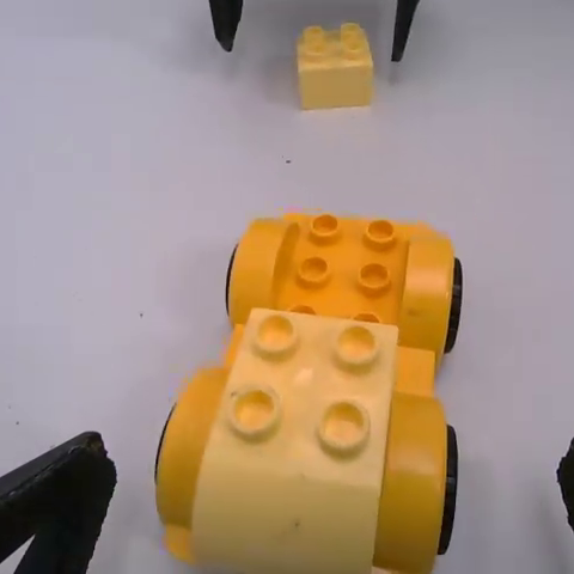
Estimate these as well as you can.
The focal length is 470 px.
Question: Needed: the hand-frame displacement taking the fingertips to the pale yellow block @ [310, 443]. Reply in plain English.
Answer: Roughly 0.4 cm to the left, 1.3 cm up and 0.8 cm back.

